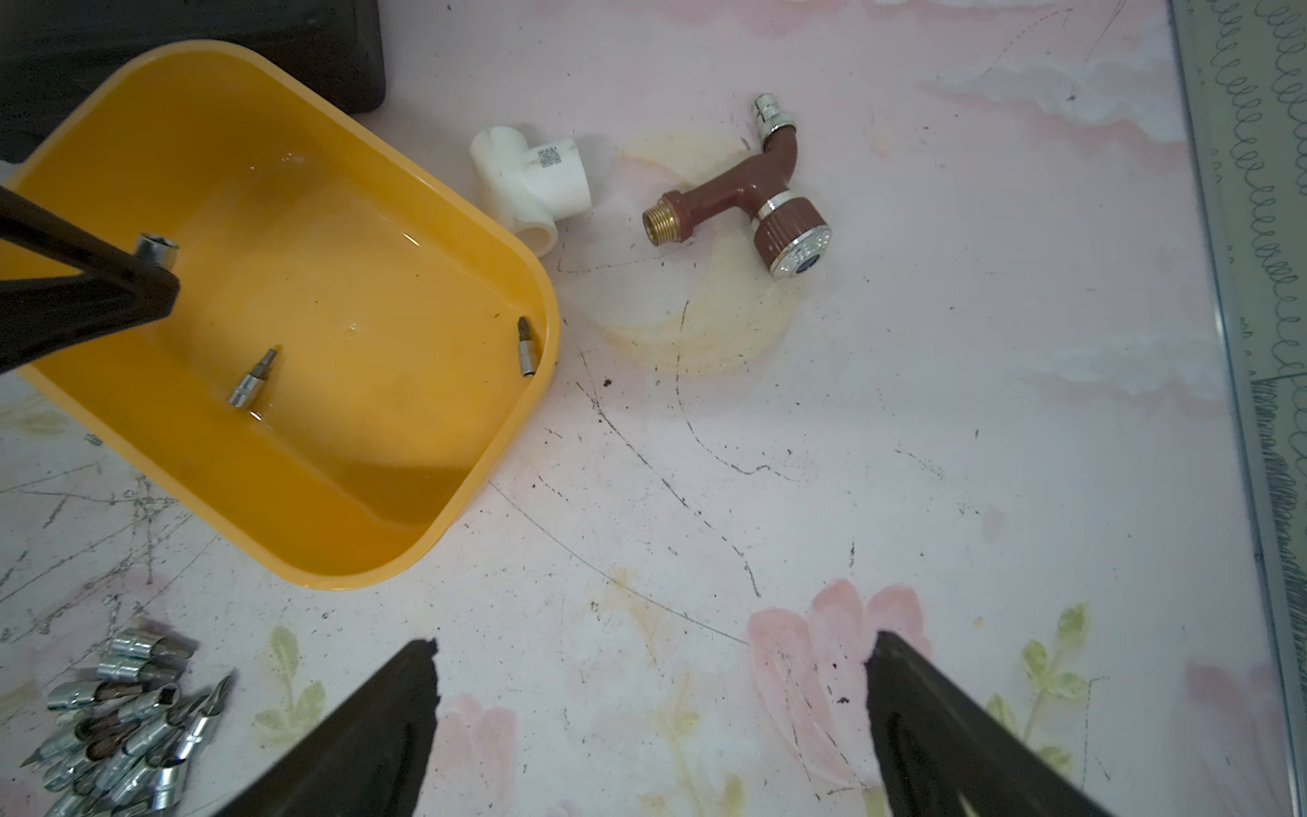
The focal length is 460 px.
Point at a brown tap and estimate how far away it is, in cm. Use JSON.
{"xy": [792, 236], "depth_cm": 24.9}
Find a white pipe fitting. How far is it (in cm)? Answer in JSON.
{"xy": [533, 180], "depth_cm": 24.7}
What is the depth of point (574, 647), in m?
0.246
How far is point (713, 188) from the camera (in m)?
0.268
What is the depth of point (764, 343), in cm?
27.7
